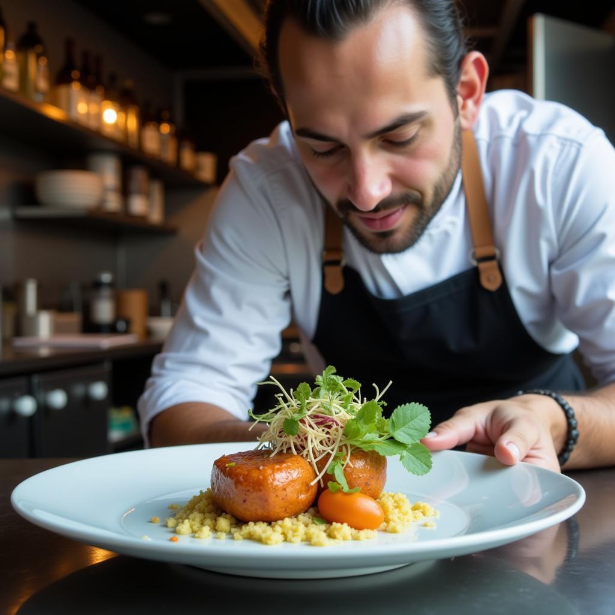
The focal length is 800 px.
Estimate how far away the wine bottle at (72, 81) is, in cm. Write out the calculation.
Edge pixels: (68, 38), (78, 122)
Physical size ≈ 33.3 cm
Apparent size = √((78 - 68)² + (122 - 38)²) = 85 px
Depth = focal length · physical size / apparent size = 800 · 33.3 / 85 = 313.4 cm
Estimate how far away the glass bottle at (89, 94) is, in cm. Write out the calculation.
Edge pixels: (84, 51), (94, 128)
Physical size ≈ 34.2 cm
Apparent size = √((94 - 84)² + (128 - 51)²) = 78 px
Depth = focal length · physical size / apparent size = 800 · 34.2 / 78 = 350.8 cm
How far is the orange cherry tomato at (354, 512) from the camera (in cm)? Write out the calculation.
Edge pixels: (317, 501), (384, 517)
Physical size ≈ 6.2 cm
Apparent size = √((384 - 317)² + (517 - 501)²) = 69 px
Depth = focal length · physical size / apparent size = 800 · 6.2 / 69 = 71.9 cm
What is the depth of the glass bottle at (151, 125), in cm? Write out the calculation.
Edge pixels: (150, 104), (150, 155)
Physical size ≈ 24.7 cm
Apparent size = 155 - 104 = 51 px
Depth = focal length · physical size / apparent size = 800 · 24.7 / 51 = 387.5 cm
